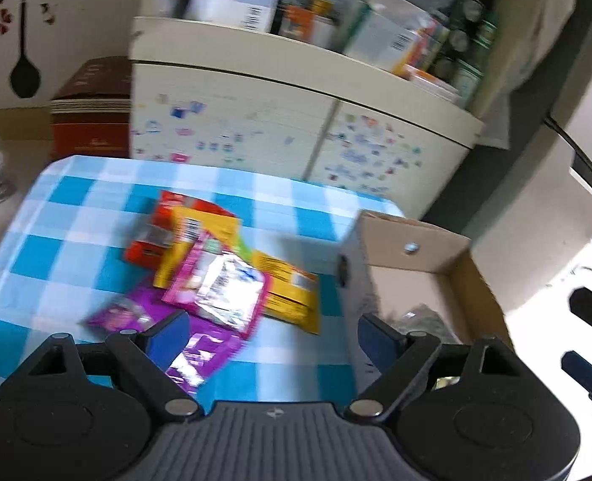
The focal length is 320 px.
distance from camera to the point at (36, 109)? roughly 66.1 centimetres
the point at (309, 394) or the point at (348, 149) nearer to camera the point at (309, 394)
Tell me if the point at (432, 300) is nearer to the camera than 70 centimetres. yes
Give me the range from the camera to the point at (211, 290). roughly 25.0 centimetres
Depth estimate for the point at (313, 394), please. roughly 26.1 centimetres
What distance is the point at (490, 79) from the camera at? roughly 40.3 centimetres
